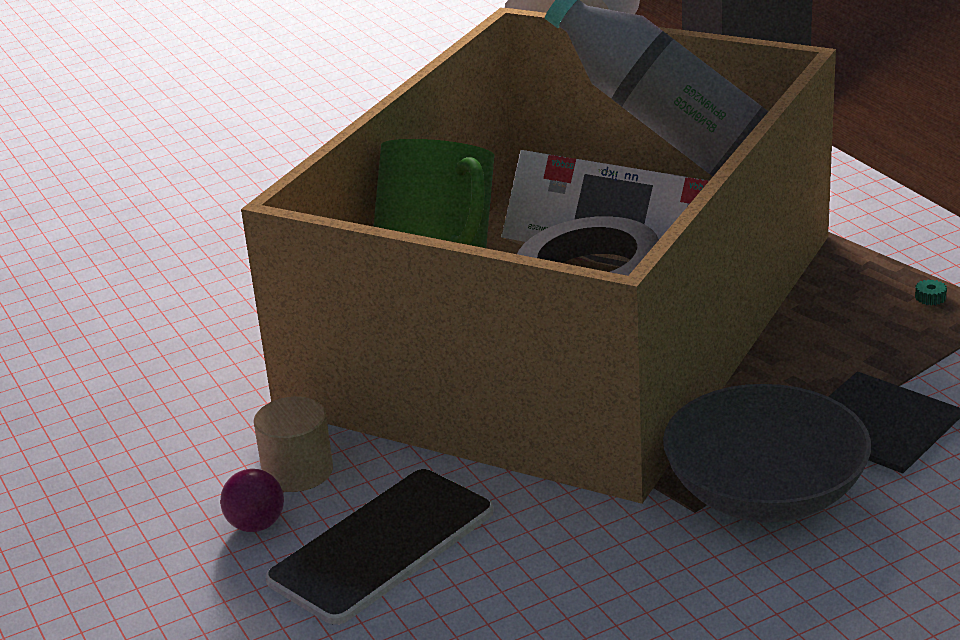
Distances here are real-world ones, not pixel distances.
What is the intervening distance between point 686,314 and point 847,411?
0.417 ft

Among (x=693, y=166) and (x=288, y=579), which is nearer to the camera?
(x=288, y=579)

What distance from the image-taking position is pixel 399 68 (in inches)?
72.77

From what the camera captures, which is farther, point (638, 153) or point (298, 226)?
point (638, 153)

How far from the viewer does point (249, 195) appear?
161.5cm

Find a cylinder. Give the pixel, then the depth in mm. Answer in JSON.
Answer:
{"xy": [294, 442], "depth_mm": 1191}

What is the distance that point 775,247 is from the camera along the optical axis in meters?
1.34

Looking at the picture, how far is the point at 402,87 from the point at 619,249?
0.22 m

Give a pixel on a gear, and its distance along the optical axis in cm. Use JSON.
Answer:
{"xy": [930, 292], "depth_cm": 136.0}

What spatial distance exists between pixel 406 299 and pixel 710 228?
214 millimetres

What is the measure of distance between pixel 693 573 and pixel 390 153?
0.40 metres

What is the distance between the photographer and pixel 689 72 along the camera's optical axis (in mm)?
1335

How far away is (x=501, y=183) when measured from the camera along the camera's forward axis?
1.55 m

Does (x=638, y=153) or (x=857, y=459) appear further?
(x=638, y=153)

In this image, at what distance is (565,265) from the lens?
3.651ft

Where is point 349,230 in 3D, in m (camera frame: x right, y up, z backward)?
(-0.088, 0.061, -1.174)

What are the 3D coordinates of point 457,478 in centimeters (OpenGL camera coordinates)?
(-1.6, -11.1, -121.4)

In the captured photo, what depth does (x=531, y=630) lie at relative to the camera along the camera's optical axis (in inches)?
42.28

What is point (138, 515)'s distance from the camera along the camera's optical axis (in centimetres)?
120.3
